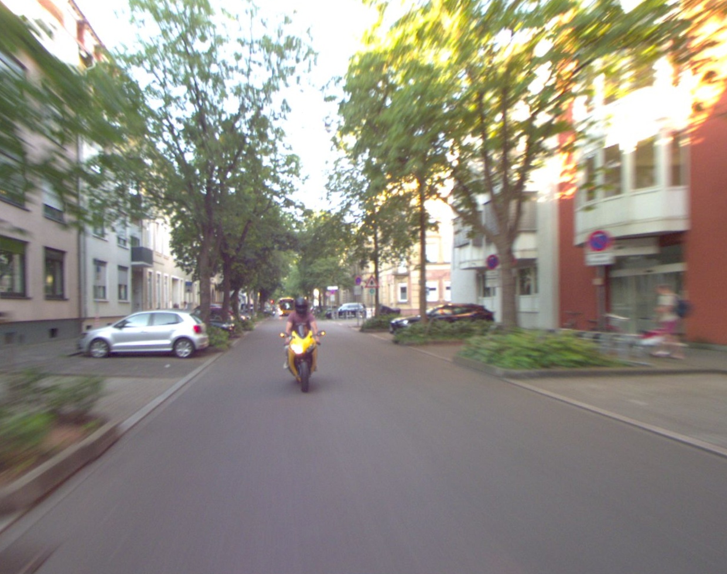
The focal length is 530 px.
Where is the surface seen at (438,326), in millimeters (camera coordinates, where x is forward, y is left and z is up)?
(21899, -2671, -1638)

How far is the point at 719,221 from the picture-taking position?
15.7 meters

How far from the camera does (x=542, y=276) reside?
80.4 feet

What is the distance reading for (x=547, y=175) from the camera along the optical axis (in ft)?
79.1

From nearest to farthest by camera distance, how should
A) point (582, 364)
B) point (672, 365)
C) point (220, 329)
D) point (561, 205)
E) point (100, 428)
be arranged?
point (100, 428), point (582, 364), point (672, 365), point (220, 329), point (561, 205)

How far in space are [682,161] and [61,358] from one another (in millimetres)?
21011

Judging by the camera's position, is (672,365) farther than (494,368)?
Yes

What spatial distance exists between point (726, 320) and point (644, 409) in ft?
26.0

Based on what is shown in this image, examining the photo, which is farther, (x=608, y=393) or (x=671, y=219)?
(x=671, y=219)

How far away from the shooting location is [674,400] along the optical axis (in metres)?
9.97

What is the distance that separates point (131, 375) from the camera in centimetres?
1168

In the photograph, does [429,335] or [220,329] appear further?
[429,335]

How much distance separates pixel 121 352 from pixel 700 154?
17.0 m

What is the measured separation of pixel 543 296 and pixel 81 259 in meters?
19.8

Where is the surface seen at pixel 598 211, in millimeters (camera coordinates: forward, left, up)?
(18362, -7082, 2314)

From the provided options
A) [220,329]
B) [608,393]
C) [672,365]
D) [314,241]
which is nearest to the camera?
[608,393]

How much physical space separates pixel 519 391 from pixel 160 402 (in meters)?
6.89

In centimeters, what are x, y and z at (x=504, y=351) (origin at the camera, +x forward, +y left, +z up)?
(1295, -306, -153)

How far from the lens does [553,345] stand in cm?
1230

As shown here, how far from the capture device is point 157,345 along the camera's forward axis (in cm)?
1483

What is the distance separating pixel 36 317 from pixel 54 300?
5.83ft

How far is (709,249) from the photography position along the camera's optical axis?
15971 mm

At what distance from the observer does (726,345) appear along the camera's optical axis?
1533cm
